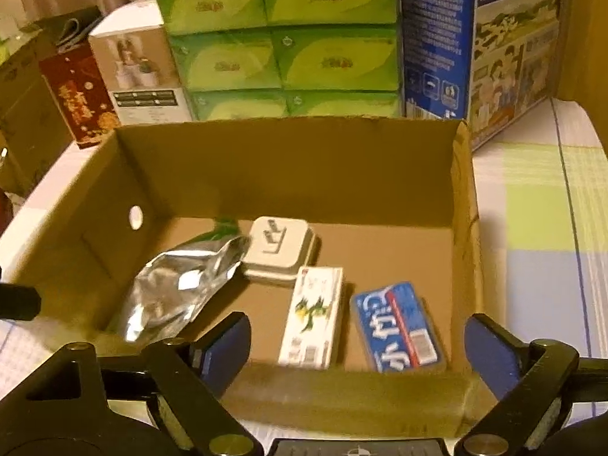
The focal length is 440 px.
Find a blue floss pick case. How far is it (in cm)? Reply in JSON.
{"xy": [399, 328], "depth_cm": 31.5}
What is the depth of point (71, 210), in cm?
31.8
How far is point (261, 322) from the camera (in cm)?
36.2
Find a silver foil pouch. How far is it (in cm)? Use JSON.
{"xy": [179, 285], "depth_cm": 35.7}
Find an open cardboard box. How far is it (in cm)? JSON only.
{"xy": [289, 157], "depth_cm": 37.8}
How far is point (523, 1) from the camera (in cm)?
40.3
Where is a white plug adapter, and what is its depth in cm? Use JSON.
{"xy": [278, 247], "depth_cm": 38.1}
